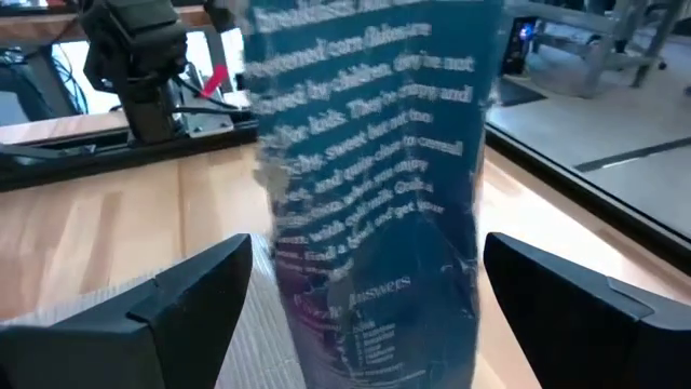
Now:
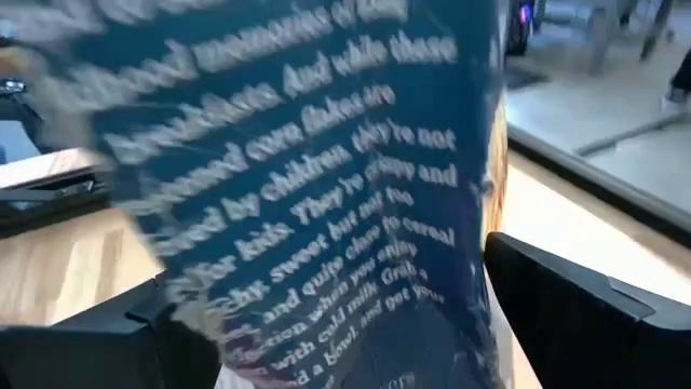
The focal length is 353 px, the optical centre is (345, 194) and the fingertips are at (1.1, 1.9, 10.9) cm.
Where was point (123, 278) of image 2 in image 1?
[120, 233]
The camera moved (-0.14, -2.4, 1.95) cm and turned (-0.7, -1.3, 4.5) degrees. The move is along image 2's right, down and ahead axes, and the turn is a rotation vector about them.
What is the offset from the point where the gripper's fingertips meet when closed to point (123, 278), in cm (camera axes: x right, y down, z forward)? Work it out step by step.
Match in image 1: (120, 233)
Lens distortion: small
Corrected for the turn = (120, 233) rotated by (0.7, 1.3, -4.5) degrees = (135, 245)
Disparity in y = 245 - 278 = -33 px
Pixels from centre = 245 - 194 = 51 px
Depth = (focal length * move down - pixels from centre * move ahead) / disparity = (353 * (-2.4) - 51 * 1.95) / (-33) = (-847.2 - 99.45) / (-33) = -946.65 / (-33) = 28.7 cm
Right of the camera ≈ -18.3 cm
Down from the camera ≈ 6.9 cm
Offset = (right, down, depth) - fingertips = (-18.3, 6.9, 28.7) - (1.1, 1.9, 10.9) = (-19.4, 5.0, 17.8) cm
Between the fingers? no
